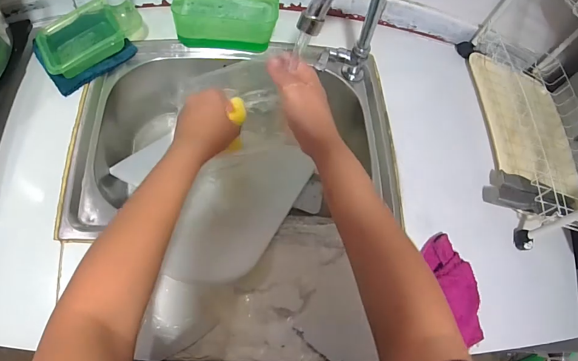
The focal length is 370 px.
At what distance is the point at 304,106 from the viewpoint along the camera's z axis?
0.36 metres

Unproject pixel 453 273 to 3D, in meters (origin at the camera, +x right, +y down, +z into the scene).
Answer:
(0.227, 0.113, 0.459)

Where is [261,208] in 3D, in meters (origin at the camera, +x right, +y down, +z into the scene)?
(-0.036, 0.037, 0.488)

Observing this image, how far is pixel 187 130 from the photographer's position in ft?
1.29

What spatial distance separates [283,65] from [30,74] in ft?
1.44

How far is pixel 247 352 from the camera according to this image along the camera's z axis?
1.317 ft

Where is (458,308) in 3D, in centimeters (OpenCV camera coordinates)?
(23.6, 15.6, 44.4)

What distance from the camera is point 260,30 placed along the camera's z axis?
570 mm

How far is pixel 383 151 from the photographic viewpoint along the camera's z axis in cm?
55.4

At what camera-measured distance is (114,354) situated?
227mm

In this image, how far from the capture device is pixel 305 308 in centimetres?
43.3

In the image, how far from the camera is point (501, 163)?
1.963 ft

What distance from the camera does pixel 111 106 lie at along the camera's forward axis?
1.741 ft
